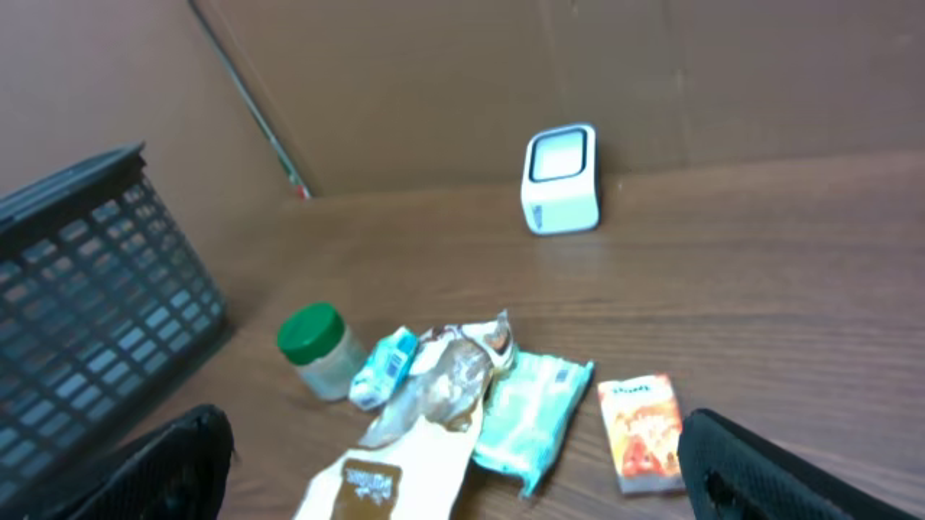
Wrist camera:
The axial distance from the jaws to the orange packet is 177 mm.
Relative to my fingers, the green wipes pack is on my right.
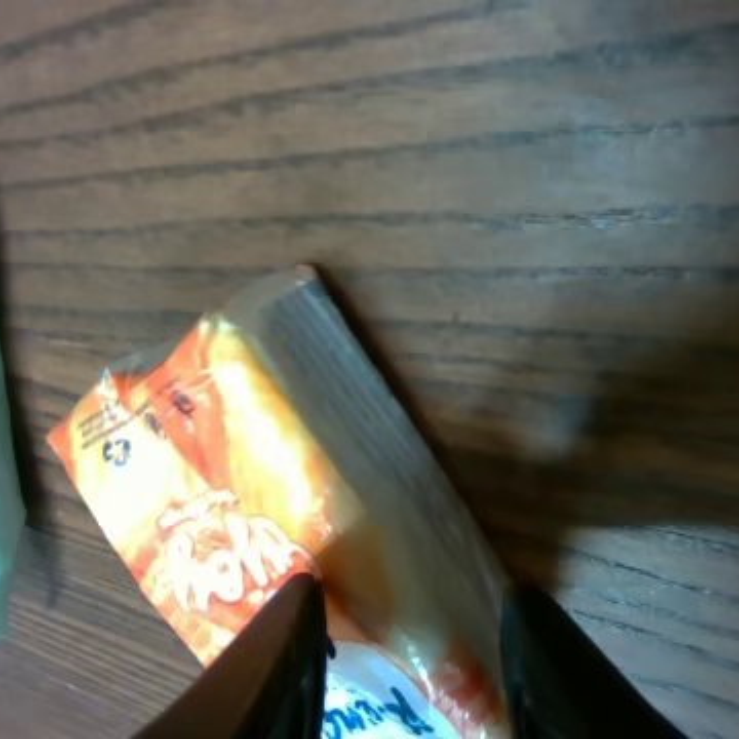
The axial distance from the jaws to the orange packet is 8 mm.
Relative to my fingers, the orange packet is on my left.
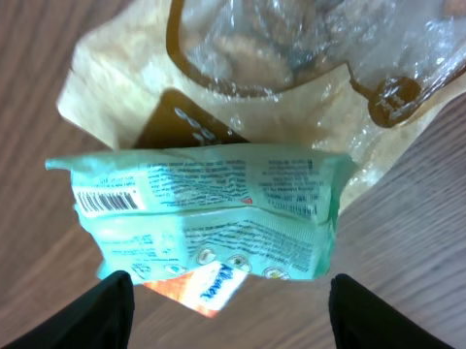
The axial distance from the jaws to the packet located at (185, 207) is 34 mm.
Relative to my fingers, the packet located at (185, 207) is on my left.
